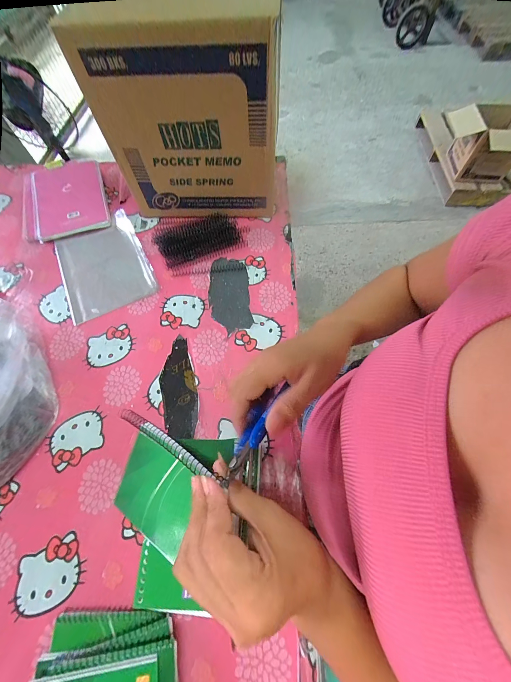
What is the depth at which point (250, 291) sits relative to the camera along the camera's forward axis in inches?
19.82

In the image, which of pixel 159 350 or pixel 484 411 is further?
pixel 159 350

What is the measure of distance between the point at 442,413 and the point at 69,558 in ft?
1.523

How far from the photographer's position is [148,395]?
0.427 meters

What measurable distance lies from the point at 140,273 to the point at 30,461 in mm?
361

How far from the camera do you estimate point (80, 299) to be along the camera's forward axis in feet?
1.678

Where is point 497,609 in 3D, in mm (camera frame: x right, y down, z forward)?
(103, 114, 111)

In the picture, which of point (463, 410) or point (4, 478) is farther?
point (4, 478)

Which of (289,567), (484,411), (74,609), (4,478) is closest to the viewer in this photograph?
(484,411)

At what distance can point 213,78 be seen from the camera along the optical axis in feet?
1.213

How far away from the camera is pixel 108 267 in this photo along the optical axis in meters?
0.541

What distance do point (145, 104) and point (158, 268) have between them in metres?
0.258

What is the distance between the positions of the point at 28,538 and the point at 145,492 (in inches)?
10.37

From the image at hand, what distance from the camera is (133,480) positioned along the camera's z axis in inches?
9.89

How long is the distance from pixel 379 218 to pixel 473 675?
2095 mm

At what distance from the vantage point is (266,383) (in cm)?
22.0

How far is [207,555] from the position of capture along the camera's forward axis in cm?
15.5

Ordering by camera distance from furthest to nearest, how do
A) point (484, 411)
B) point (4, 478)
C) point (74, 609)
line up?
point (4, 478) > point (74, 609) > point (484, 411)

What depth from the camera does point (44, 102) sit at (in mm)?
1387

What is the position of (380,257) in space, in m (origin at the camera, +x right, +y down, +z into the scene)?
(0.787, -0.525, 1.640)

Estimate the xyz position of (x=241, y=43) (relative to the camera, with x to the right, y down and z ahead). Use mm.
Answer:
(-18, -393, 344)

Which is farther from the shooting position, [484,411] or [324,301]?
[324,301]

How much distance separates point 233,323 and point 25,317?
36.8cm
